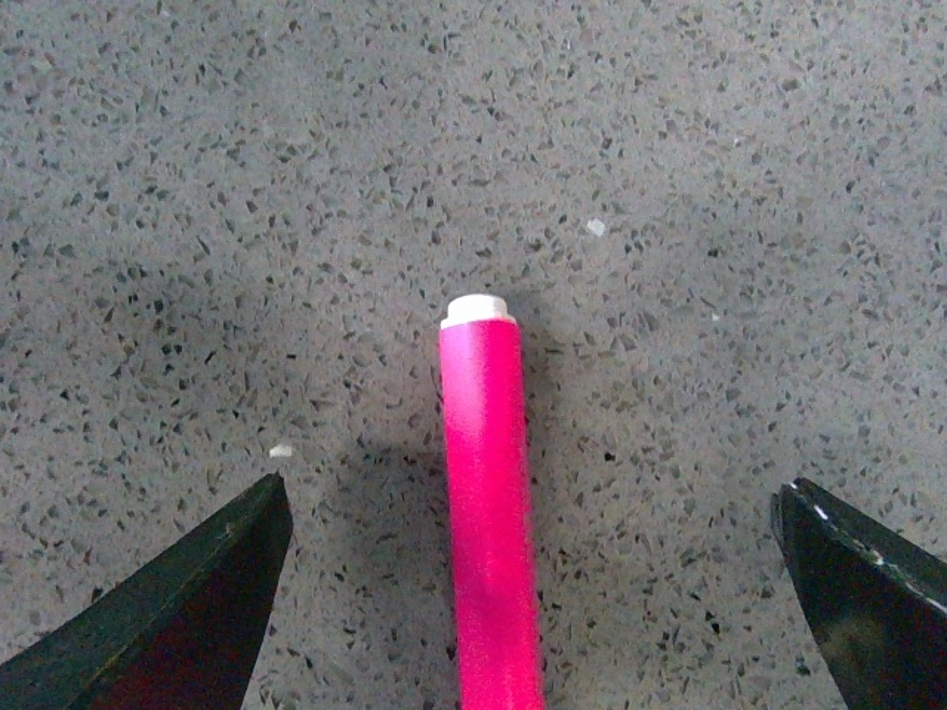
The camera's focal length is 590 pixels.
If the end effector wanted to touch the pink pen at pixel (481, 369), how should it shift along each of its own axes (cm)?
Looks like 0.6 cm left, 1.5 cm up and 1.6 cm forward.
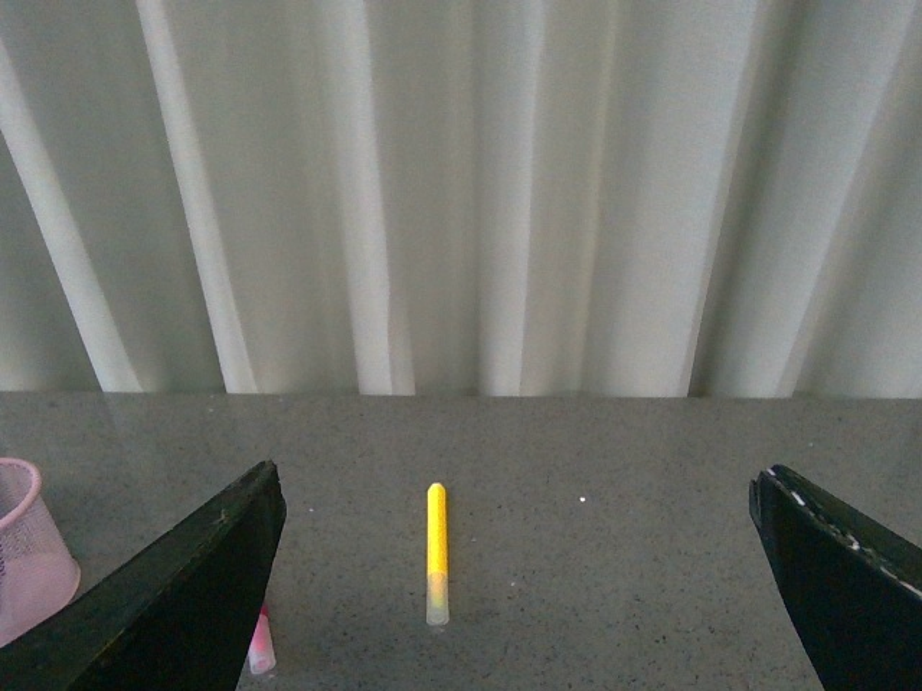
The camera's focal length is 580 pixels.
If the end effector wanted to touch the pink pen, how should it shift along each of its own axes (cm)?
Looks like 13.8 cm left, 28.5 cm down and 14.4 cm forward.
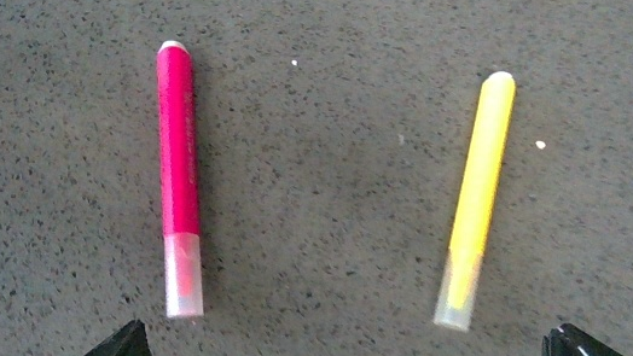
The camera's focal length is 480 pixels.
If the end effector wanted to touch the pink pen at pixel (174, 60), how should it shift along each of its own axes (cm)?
Looks like 6.7 cm left, 2.6 cm up and 15.7 cm forward.
